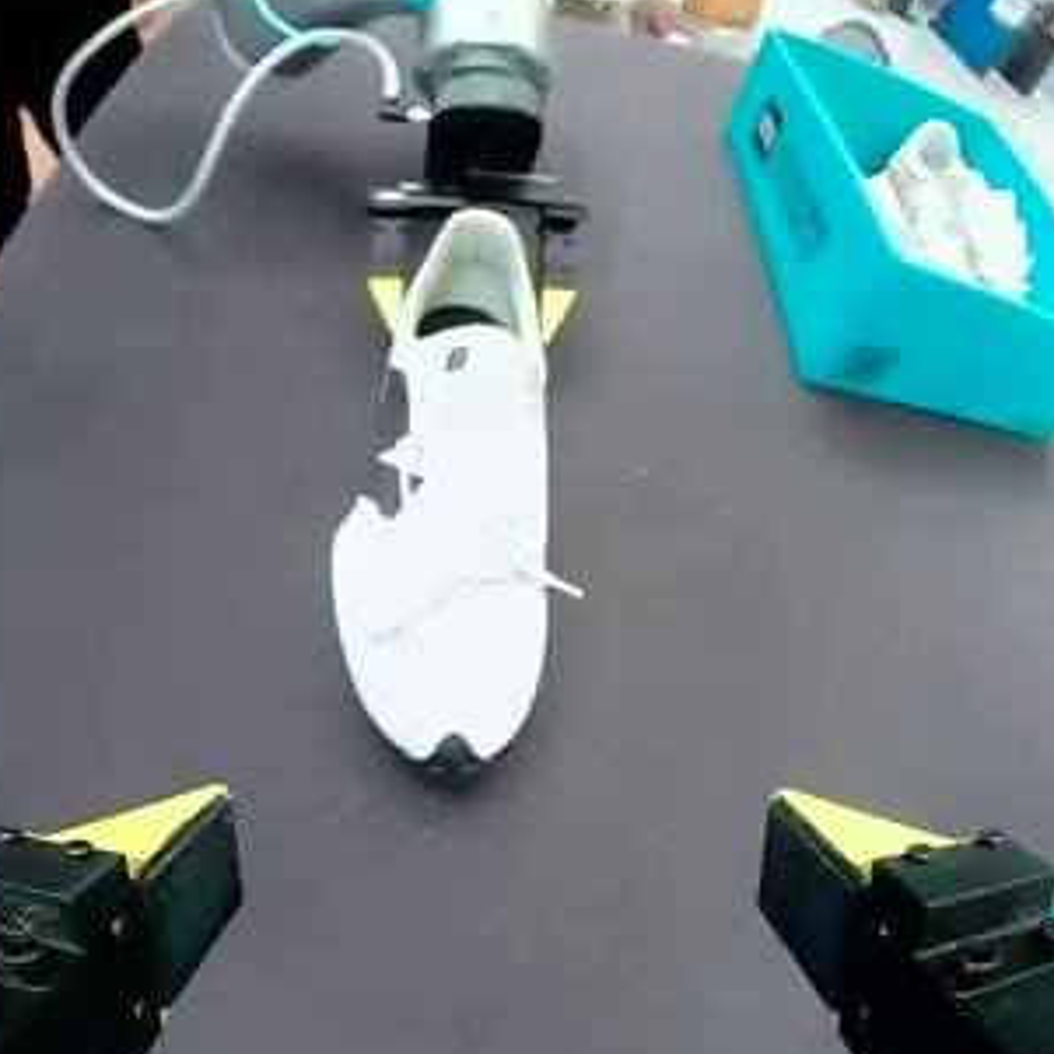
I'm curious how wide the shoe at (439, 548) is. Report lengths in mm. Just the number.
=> 105
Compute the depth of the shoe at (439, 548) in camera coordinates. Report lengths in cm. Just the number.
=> 33.3
